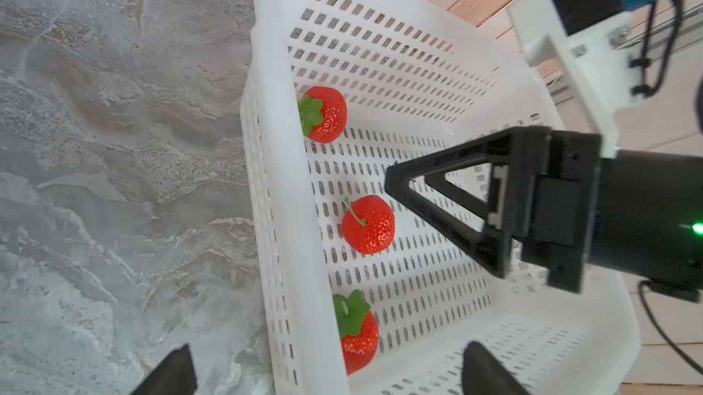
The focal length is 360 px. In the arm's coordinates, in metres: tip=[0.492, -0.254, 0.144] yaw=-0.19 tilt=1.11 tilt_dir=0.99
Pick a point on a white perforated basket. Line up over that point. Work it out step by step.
White perforated basket: at (433, 86)
Spot straight below the gripper: (179, 364)
Error right in the picture ≈ 0.160 m
Error up in the picture ≈ 0.200 m
Picture right, in the arm's axes = (cos(yaw), sin(yaw)) = (cos(-0.19), sin(-0.19)) = (0.982, -0.189)
Picture up, in the arm's axes = (-sin(yaw), cos(yaw)) = (0.189, 0.982)
Move = error right × picture right + error up × picture up = 0.160 × (0.982, -0.189) + 0.200 × (0.189, 0.982) = (0.195, 0.166) m
Target = tip + move = (0.492, -0.254) + (0.195, 0.166) = (0.687, -0.088) m
Distance to move = √(0.195² + 0.166²) = 0.256 m
Lined up already (within 0.02 m)? 0.256 ≥ 0.02, so no
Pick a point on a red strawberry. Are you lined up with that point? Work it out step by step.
Red strawberry: at (369, 221)
Spot straight below the gripper: (179, 364)
Error right in the picture ≈ 0.099 m
Error up in the picture ≈ 0.079 m
Picture right, in the arm's axes = (cos(yaw), sin(yaw)) = (cos(-0.19), sin(-0.19)) = (0.982, -0.189)
Picture up, in the arm's axes = (-sin(yaw), cos(yaw)) = (0.189, 0.982)
Move = error right × picture right + error up × picture up = 0.099 × (0.982, -0.189) + 0.079 × (0.189, 0.982) = (0.112, 0.059) m
Target = tip + move = (0.492, -0.254) + (0.112, 0.059) = (0.604, -0.195) m
Distance to move = √(0.112² + 0.059²) = 0.127 m
Lined up (within 0.02 m)? 0.127 ≥ 0.02, so no
